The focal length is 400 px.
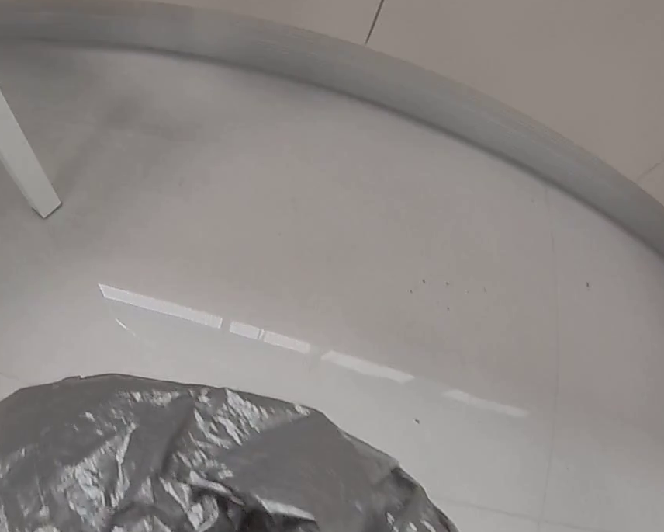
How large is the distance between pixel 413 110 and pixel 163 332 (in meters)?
0.435

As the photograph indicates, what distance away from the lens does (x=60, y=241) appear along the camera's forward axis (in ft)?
1.125

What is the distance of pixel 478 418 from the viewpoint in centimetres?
41.5

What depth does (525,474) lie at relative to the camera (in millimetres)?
410

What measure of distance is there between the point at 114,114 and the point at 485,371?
511mm

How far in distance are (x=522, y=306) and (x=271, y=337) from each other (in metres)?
0.313

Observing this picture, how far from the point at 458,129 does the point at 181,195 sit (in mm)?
388

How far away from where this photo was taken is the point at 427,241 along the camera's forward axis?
0.486m

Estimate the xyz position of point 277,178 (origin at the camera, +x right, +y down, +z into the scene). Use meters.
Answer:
(-0.057, -0.098, 0.455)

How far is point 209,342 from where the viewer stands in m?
0.351

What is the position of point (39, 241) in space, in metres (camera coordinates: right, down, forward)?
(-0.287, -0.038, 0.336)

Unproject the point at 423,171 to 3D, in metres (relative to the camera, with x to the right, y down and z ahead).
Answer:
(0.116, -0.118, 0.533)

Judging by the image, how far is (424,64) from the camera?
444mm

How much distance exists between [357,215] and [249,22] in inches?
10.24

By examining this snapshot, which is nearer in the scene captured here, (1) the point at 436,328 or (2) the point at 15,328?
(2) the point at 15,328

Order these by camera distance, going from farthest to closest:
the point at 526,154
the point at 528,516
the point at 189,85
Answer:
1. the point at 526,154
2. the point at 189,85
3. the point at 528,516

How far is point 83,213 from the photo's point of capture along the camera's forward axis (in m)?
0.364

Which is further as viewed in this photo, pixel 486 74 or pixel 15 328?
pixel 486 74

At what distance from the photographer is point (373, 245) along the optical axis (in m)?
0.457

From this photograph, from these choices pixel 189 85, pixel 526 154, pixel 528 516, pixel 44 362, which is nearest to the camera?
pixel 44 362

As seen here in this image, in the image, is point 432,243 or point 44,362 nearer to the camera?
point 44,362

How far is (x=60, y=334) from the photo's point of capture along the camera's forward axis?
0.305 metres

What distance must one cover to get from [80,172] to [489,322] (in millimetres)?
483
